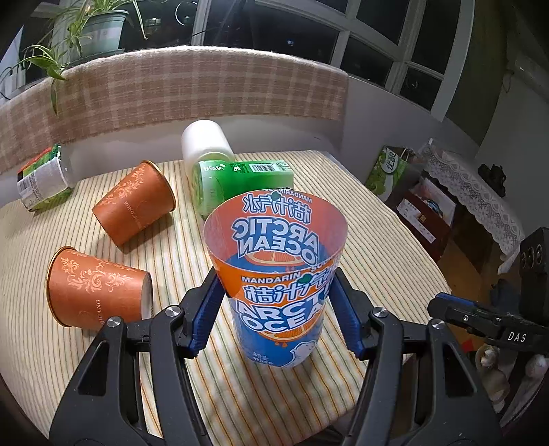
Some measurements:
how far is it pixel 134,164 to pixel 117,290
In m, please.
0.299
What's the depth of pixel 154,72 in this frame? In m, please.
0.233
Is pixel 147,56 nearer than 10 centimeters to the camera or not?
no
